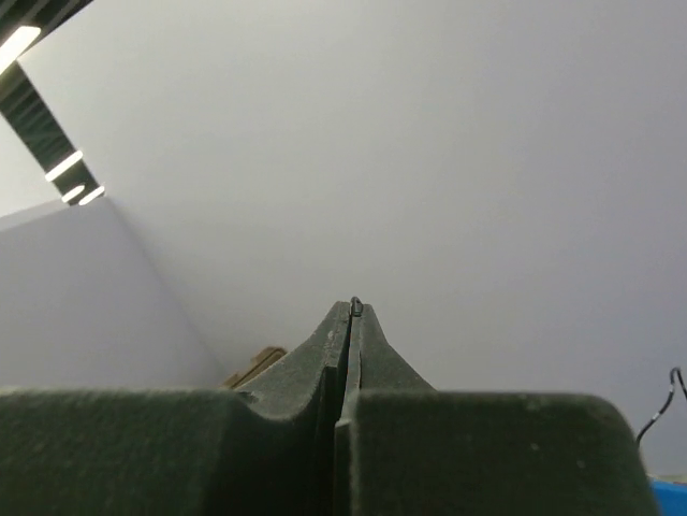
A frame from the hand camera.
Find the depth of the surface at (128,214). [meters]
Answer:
Around 1.082 m
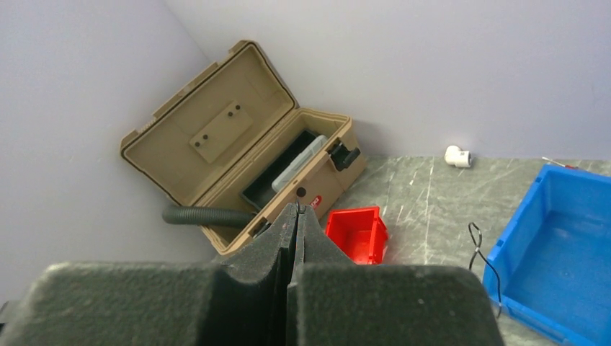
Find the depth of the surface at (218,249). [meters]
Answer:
Around 0.683 m
